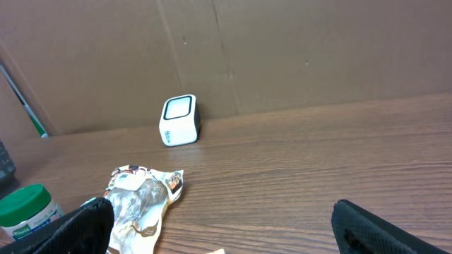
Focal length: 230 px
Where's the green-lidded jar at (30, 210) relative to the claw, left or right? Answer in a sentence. Relative to the end effector, the green-lidded jar at (30, 210) falls on the left.
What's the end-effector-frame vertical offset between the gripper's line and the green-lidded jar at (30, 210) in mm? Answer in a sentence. In the end effector frame, the vertical misalignment between the approach axis and the green-lidded jar at (30, 210) is 177 mm down.
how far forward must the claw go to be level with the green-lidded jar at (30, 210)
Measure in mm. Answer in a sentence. The approach-axis offset between the TCP and the green-lidded jar at (30, 210) is 174 mm.
